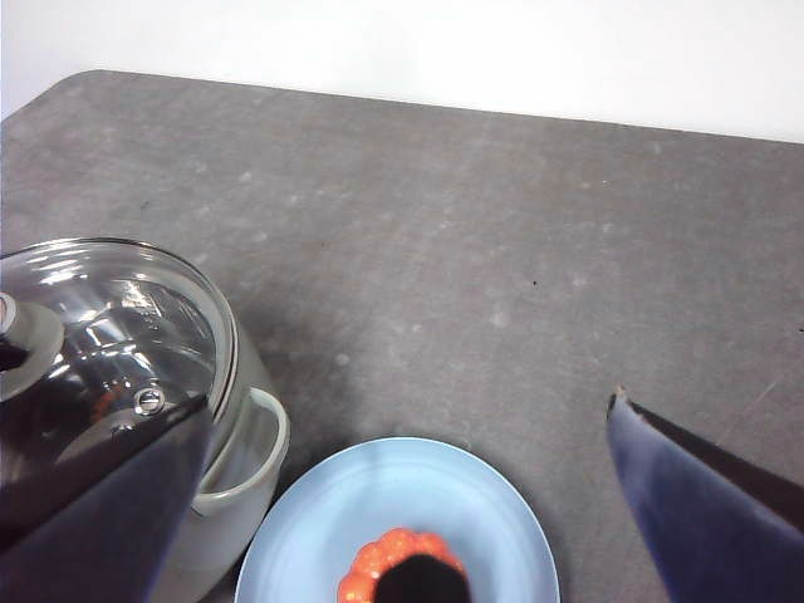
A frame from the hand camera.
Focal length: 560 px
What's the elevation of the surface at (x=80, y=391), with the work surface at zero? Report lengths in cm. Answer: About 5 cm
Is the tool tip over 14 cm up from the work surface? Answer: Yes
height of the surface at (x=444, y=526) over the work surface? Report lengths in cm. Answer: About 0 cm
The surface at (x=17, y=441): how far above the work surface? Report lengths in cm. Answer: About 5 cm
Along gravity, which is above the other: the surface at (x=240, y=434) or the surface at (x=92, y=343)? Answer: The surface at (x=240, y=434)
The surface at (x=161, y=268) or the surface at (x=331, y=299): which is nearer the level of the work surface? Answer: The surface at (x=331, y=299)
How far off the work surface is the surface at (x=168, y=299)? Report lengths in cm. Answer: About 11 cm
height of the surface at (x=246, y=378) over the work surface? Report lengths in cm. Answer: About 12 cm
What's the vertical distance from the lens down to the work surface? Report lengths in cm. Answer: About 40 cm
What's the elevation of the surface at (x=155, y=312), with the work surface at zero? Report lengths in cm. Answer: About 10 cm
